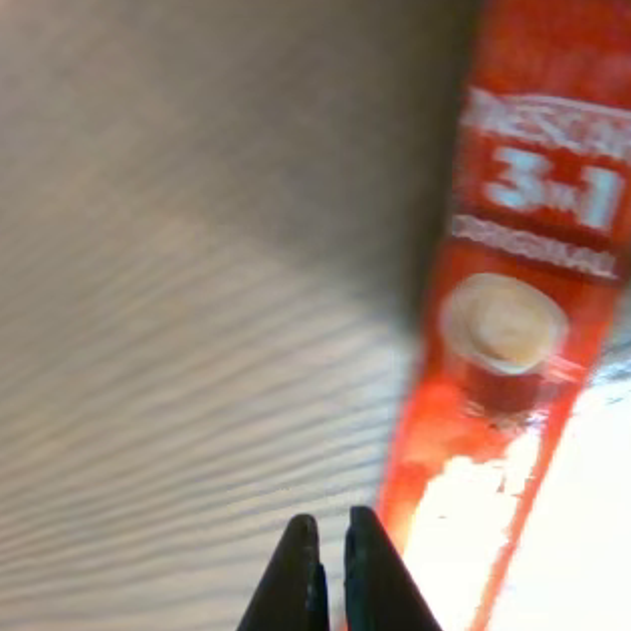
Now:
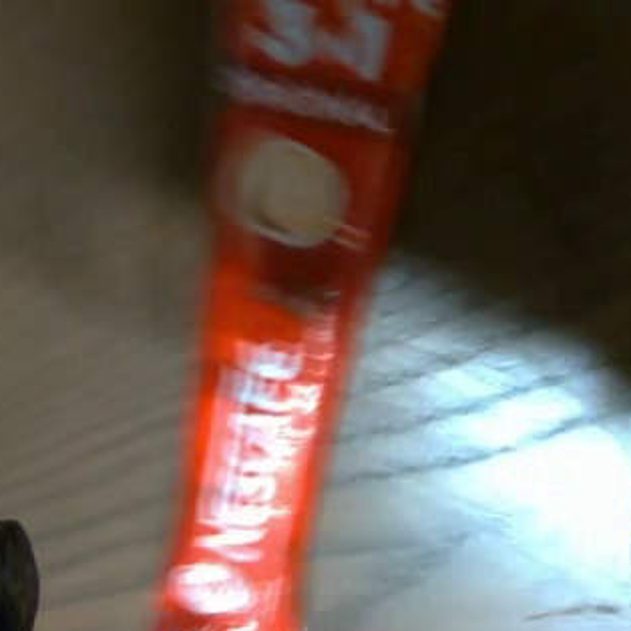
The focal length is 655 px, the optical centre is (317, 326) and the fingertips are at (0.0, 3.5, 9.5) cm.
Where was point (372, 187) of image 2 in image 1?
[587, 325]
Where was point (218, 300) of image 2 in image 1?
[423, 411]
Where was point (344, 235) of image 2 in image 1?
[555, 366]
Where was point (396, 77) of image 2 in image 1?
[624, 225]
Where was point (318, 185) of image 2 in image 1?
[532, 320]
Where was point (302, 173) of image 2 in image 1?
[517, 308]
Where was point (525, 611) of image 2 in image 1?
out of view
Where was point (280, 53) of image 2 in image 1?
[509, 199]
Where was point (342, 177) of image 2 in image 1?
[558, 314]
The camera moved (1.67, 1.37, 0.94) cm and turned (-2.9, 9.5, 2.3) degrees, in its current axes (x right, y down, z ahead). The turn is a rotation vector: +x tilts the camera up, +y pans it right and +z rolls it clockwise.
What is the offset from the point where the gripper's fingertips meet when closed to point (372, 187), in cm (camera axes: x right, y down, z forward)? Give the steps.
Same point in image 1: (587, 325)
Lens distortion: small
Corrected for the turn = (587, 325) rotated by (2.9, -9.5, -2.3) degrees = (467, 284)
Parallax in y = 284 - 187 = 97 px
Pixels from centre = 284 - 326 = -42 px
Depth = (focal length × move down - pixels from centre × move ahead) / parallax = (655 × 1.37 - (-42) × 0.94) / 97 = (897.35 - (-39.48)) / 97 = 936.83 / 97 = 9.7 cm
Right of the camera = (x - centre x) × depth / focal length = (372 - 317) × 9.7 / 655 = 0.8 cm
Down from the camera = (y - centre y) × depth / focal length = (187 - 326) × 9.7 / 655 = -2.1 cm
Offset = (right, down, depth) - fingertips = (0.8, -2.1, 9.7) - (0.0, 3.5, 9.5) = (0.8, -5.6, 0.2) cm
Between the fingers? no
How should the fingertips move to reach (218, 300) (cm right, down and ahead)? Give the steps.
Same point in image 1: (423, 411)
Lens distortion: small
Corrected for the turn = (423, 411) rotated by (2.9, -9.5, -2.3) degrees = (316, 374)
Parallax in x = 316 - 218 = 98 px
Pixels from centre = 316 - 317 = -1 px
Depth = (focal length × move right - pixels from centre × move ahead) / parallax = (655 × 1.67 - (-1) × 0.94) / 98 = (1093.85 - (-0.94)) / 98 = 1094.79 / 98 = 11.2 cm
Right of the camera = (x - centre x) × depth / focal length = (218 - 317) × 11.2 / 655 = -1.7 cm
Down from the camera = (y - centre y) × depth / focal length = (300 - 326) × 11.2 / 655 = -0.4 cm
Offset = (right, down, depth) - fingertips = (-1.7, -0.4, 11.2) - (0.0, 3.5, 9.5) = (-1.7, -3.9, 1.7) cm
Between the fingers? no
